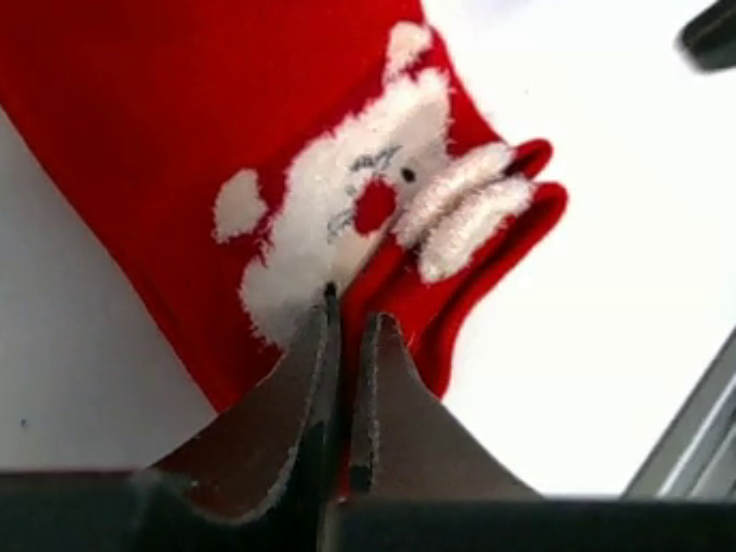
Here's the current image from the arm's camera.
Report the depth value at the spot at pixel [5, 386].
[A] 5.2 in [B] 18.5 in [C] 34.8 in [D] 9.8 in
[A] 5.2 in

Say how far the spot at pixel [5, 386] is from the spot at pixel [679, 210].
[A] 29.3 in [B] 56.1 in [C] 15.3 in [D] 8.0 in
[D] 8.0 in

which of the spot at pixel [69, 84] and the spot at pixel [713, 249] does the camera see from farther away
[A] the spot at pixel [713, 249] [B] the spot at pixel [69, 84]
[A] the spot at pixel [713, 249]

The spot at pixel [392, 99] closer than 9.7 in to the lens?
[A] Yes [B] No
[A] Yes

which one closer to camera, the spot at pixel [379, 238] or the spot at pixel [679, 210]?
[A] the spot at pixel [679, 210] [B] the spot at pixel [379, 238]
[B] the spot at pixel [379, 238]

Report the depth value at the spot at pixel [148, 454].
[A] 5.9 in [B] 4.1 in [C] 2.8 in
[A] 5.9 in

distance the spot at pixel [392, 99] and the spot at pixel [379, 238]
1.0 in

